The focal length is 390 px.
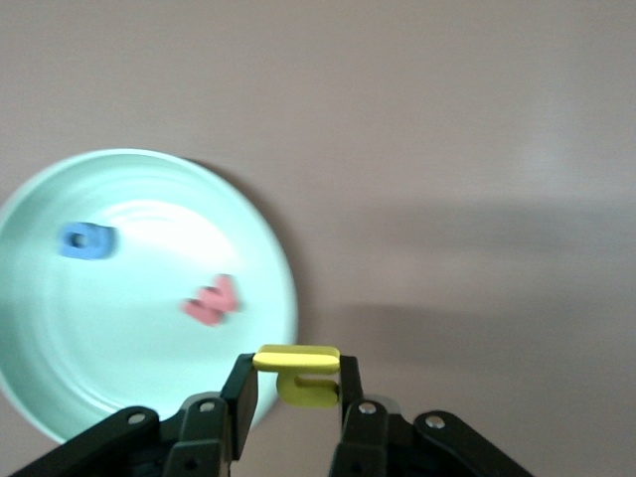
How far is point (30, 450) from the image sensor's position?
27.7 centimetres

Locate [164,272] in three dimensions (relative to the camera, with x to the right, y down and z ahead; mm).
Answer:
(-104, 20, 254)

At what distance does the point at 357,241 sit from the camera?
0.252 metres

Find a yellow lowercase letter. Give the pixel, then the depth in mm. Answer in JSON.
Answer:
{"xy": [297, 373], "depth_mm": 152}

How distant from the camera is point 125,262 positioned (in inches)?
10.04

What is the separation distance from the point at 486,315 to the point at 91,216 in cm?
26.8

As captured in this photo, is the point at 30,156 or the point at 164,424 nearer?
the point at 164,424

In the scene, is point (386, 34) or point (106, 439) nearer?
point (106, 439)

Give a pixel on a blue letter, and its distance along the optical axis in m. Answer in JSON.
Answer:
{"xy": [87, 241], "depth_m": 0.250}

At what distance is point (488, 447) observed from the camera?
0.098 metres

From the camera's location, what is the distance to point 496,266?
25.0 cm

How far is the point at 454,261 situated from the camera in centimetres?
25.1

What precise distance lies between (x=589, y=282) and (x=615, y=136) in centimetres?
9.4

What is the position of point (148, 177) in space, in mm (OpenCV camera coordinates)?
(-109, -41, 241)

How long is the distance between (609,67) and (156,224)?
303 mm

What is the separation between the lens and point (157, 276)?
0.255m

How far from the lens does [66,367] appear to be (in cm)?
26.0

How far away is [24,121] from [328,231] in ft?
0.712
